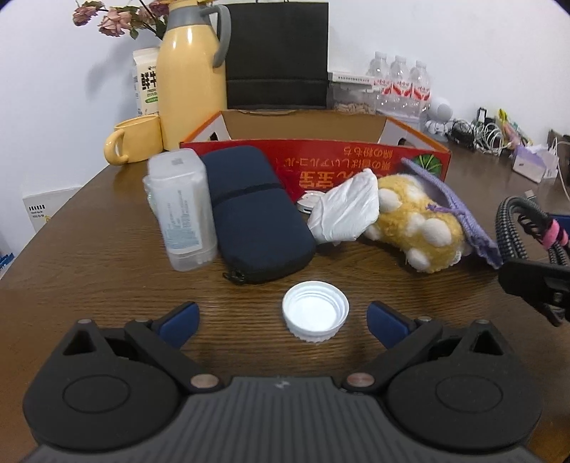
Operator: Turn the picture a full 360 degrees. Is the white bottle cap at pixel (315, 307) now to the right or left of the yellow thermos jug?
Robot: right
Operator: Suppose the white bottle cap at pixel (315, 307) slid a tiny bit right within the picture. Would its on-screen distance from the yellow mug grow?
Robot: yes
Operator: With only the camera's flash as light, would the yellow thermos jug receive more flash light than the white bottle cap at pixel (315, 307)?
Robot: no
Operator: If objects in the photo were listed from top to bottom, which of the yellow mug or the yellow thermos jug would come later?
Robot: the yellow mug
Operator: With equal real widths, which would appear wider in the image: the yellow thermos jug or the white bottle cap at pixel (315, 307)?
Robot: the white bottle cap
